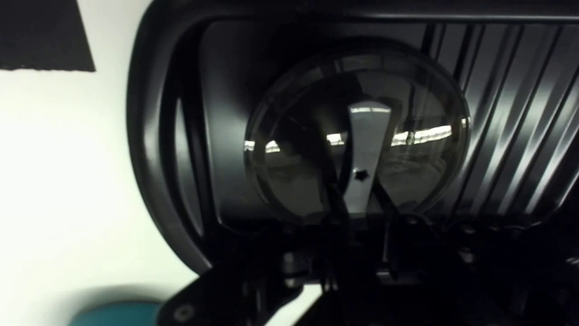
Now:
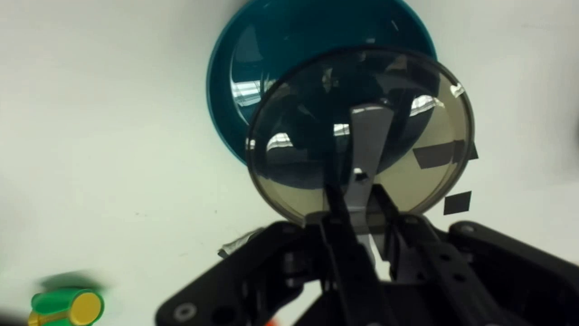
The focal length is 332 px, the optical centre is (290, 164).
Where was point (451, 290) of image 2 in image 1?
on the gripper
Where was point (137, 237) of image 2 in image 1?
out of view
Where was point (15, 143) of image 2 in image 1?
out of view
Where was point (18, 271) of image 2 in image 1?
out of view
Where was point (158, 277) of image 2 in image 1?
out of view
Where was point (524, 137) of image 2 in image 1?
out of view
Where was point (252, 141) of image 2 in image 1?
moved
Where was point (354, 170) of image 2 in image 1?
moved
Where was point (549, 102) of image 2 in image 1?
out of view
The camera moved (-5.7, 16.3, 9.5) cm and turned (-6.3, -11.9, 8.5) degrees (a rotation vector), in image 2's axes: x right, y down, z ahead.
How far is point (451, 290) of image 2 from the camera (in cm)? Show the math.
Match in image 1: it moves with the camera, so can't triangulate
Depth by eye: about 8.3 cm
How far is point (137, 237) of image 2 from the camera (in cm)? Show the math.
Match in image 1: out of view, so can't triangulate
Depth by eye: about 28.0 cm
